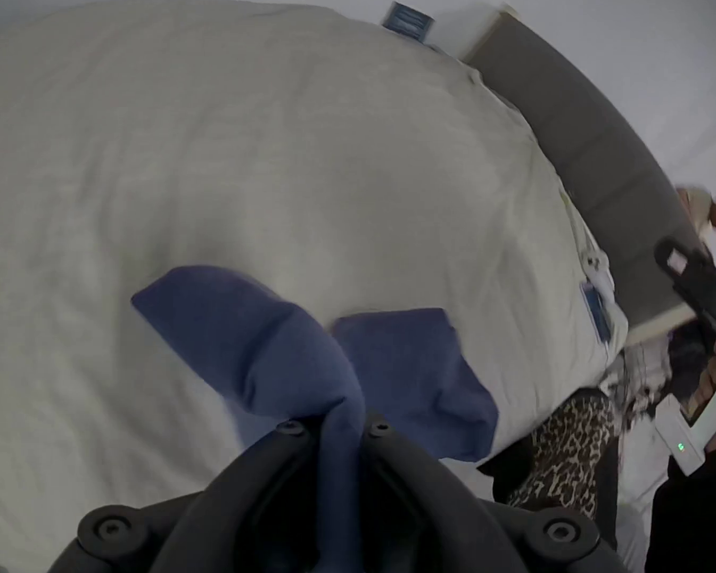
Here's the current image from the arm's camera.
<question>depth of pixel 277,232
Tell me briefly.</question>
<answer>Approximately 0.311 m.</answer>
<question>Can you tell how far pixel 477,162 is from the camera? Tell me briefly.</question>
<answer>Depth: 0.553 m.</answer>
<question>Now find how far pixel 117,317 is from pixel 377,435. Tell me briefly.</question>
<answer>Straight line: 0.248 m.</answer>
<question>What distance separates pixel 567,430 from the camera? Tell me briefly.</question>
<answer>Around 0.409 m.</answer>
<question>Tell me how far it is between pixel 204,244 and pixel 277,232. Tell me briefly.</question>
<answer>Best guess: 0.078 m.</answer>
<question>Determine whether pixel 118,445 or pixel 204,244 is closer to the camera. Answer in a sentence.</question>
<answer>That would be pixel 118,445.</answer>
